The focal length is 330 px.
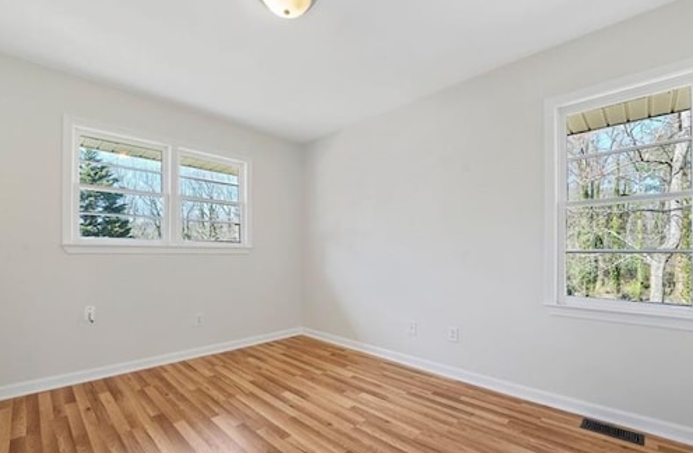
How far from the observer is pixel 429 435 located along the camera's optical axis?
6.62ft

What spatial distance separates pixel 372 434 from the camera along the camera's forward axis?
2.03 metres

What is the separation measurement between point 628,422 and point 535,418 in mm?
540

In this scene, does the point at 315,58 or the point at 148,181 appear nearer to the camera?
the point at 315,58

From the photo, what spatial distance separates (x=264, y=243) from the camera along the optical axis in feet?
14.1

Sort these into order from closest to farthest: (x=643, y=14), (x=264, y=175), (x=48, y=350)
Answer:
(x=643, y=14), (x=48, y=350), (x=264, y=175)

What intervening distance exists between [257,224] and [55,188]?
1975 millimetres

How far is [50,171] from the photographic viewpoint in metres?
2.79

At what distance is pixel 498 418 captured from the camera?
87.4 inches

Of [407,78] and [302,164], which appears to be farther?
[302,164]

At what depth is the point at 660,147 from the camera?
7.21 ft

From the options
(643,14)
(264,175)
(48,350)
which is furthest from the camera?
(264,175)

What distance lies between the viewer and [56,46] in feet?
8.30

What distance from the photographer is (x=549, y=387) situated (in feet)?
7.96

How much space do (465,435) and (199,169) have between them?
11.8 feet

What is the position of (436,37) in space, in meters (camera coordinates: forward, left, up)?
(2.43, -0.64, 1.34)

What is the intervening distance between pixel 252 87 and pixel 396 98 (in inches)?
55.1

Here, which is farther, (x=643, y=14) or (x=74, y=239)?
(x=74, y=239)

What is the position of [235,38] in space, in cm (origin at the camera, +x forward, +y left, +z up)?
(243, 79, 133)

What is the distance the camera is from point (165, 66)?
9.14 feet

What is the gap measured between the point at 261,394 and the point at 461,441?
1504 millimetres

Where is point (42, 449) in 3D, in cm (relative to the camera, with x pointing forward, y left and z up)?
(184, 174, -128)

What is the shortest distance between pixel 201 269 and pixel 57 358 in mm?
1398
